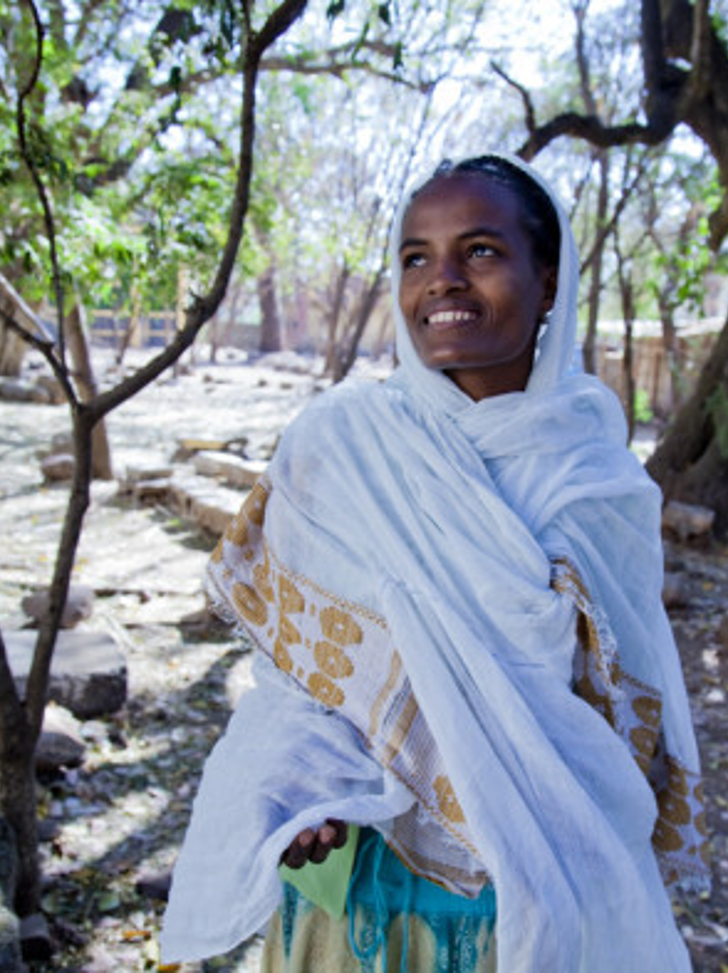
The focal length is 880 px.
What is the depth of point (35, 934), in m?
2.719
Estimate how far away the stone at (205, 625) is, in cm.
574.6
